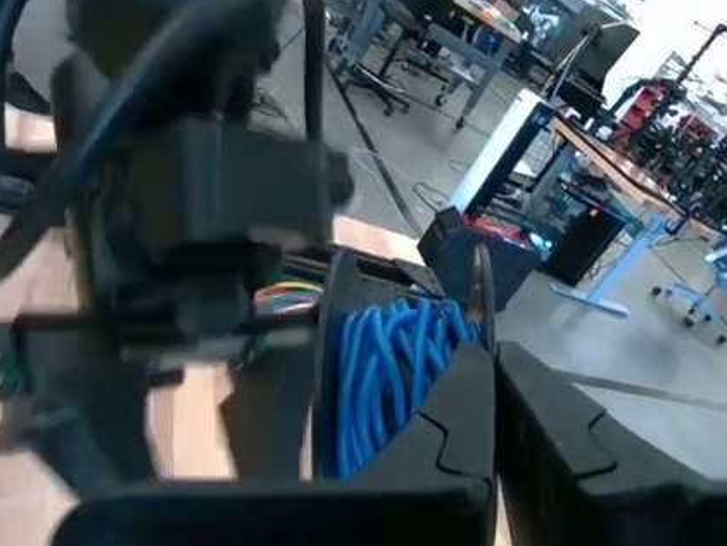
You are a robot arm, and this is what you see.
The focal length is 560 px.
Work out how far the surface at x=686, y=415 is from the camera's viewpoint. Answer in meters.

Around 2.701 meters.

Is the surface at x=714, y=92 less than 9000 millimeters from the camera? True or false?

True.

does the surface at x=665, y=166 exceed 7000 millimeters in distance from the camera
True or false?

False.

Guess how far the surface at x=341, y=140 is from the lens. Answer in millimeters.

Around 3528 millimeters.

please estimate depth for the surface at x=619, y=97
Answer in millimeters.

Around 3601 millimeters.

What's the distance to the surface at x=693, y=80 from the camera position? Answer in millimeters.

Around 3502 millimeters.

